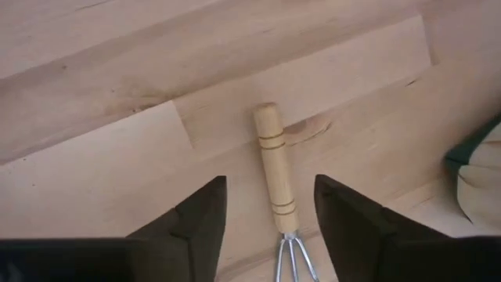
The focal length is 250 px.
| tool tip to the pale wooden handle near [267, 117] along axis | 0.058 metres |
